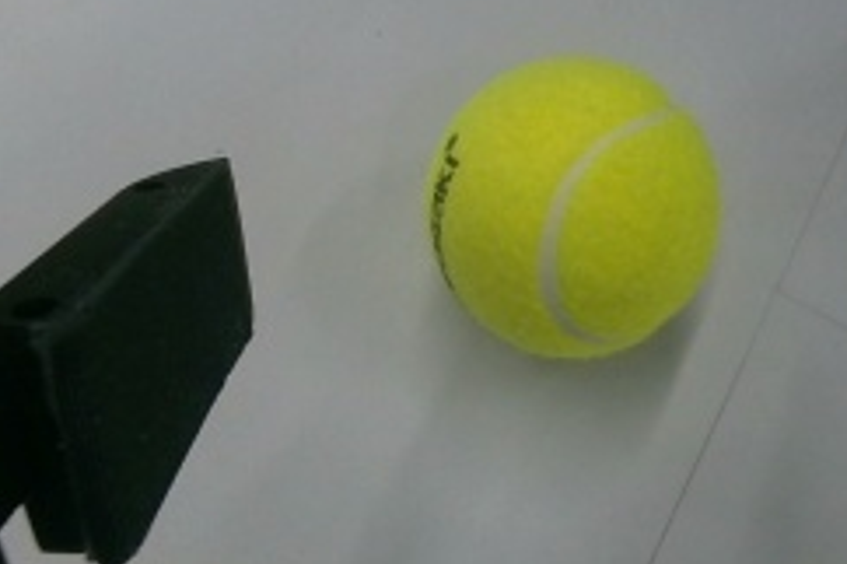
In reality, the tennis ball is 6.1 cm wide.
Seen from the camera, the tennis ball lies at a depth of 14.3 cm.
